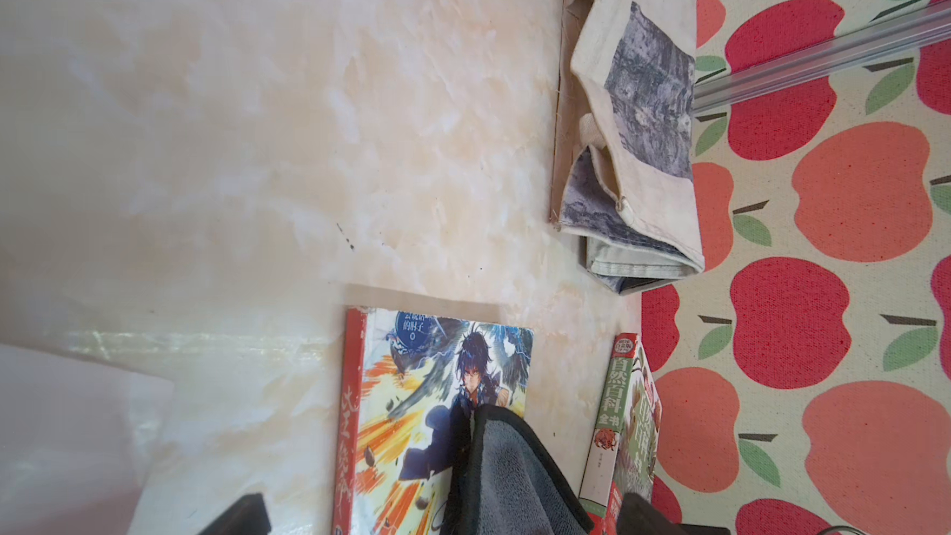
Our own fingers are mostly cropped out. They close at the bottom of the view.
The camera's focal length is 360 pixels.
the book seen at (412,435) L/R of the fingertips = left
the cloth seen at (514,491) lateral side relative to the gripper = right
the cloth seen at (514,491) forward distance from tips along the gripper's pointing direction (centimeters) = 8.1
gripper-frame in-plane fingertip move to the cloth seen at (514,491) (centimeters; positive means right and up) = (4.3, -10.1)
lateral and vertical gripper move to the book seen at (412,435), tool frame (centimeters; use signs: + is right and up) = (-1.6, -5.6)
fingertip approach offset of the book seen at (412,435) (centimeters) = 7.9
